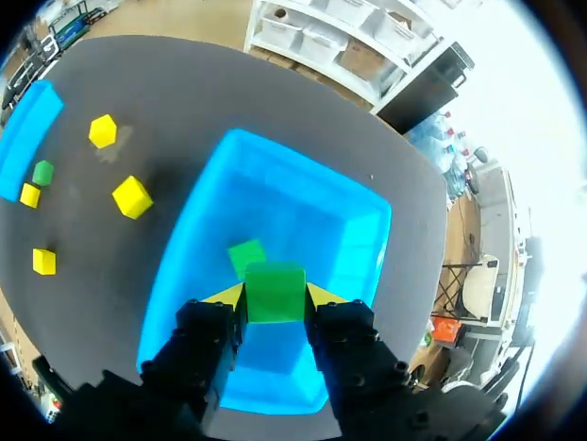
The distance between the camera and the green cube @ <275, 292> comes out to 98 millimeters.
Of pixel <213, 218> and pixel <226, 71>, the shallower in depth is pixel <213, 218>.
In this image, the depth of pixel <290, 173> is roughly 177 millimeters.
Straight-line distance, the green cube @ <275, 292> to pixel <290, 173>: 112 millimeters.
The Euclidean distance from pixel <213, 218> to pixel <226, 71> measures 233 millimeters.
